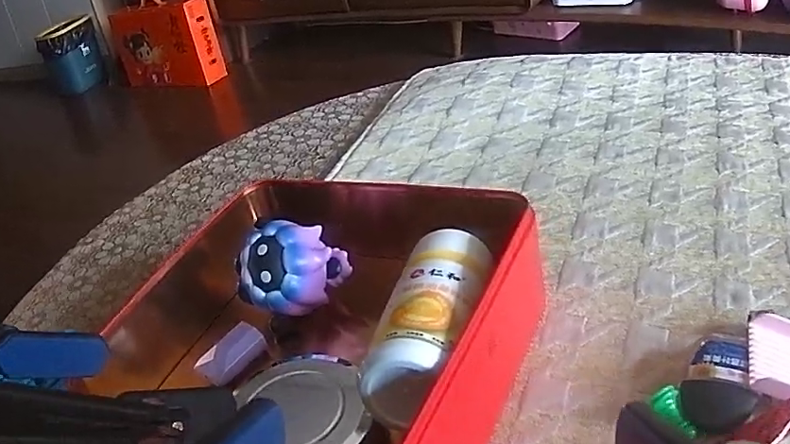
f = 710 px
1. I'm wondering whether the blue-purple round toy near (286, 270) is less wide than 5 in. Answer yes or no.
Yes
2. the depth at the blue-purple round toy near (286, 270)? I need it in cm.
36.0 cm
